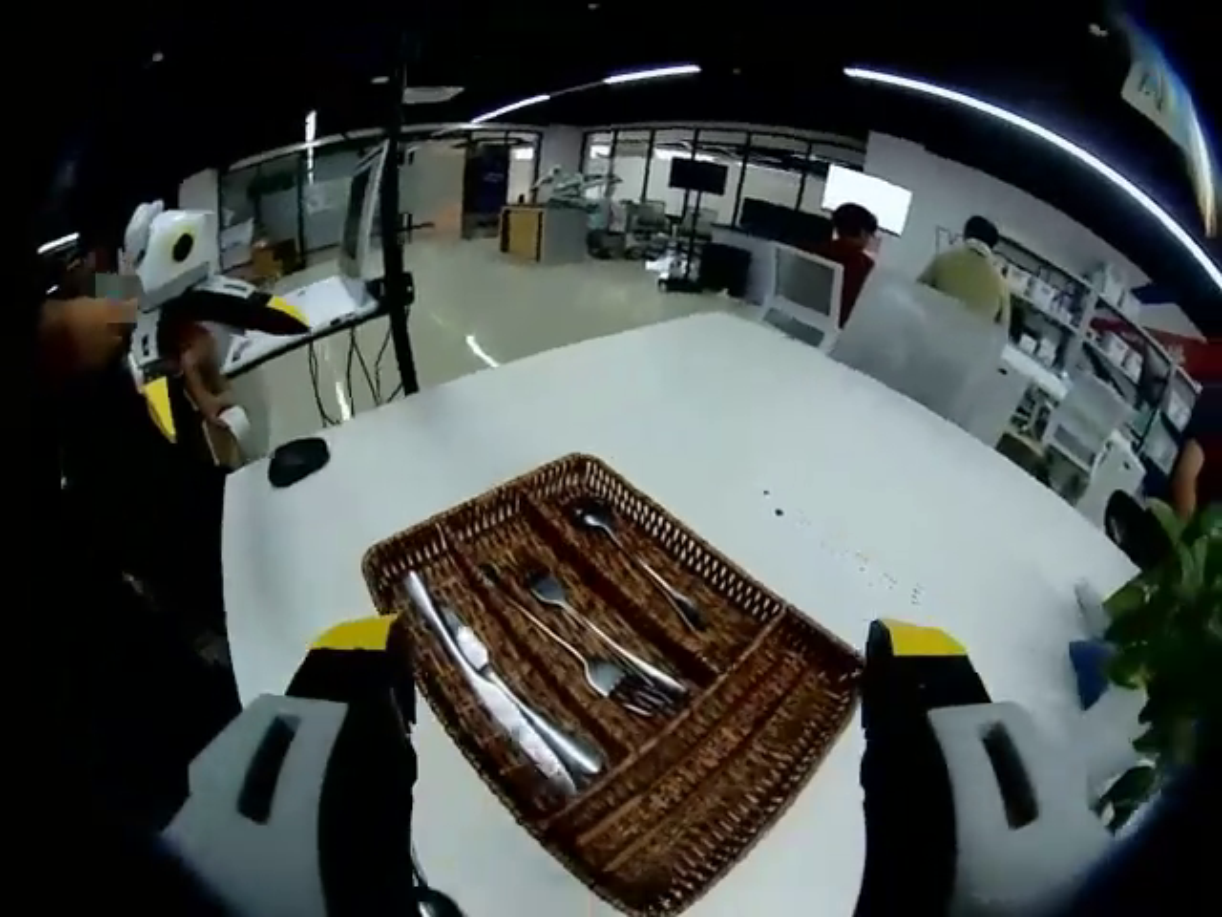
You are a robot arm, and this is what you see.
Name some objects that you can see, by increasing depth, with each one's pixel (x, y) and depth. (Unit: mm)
silver knife: [577, 755]; 216 mm
brown wicker basket: [772, 751]; 223 mm
silver knife: [493, 698]; 240 mm
silver fork: [608, 679]; 269 mm
silver fork: [545, 587]; 328 mm
black computer mouse: [291, 463]; 382 mm
silver fork: [589, 516]; 403 mm
white office chair: [919, 341]; 805 mm
white office chair: [802, 302]; 1822 mm
black monitor: [692, 174]; 3482 mm
black monitor: [802, 230]; 4161 mm

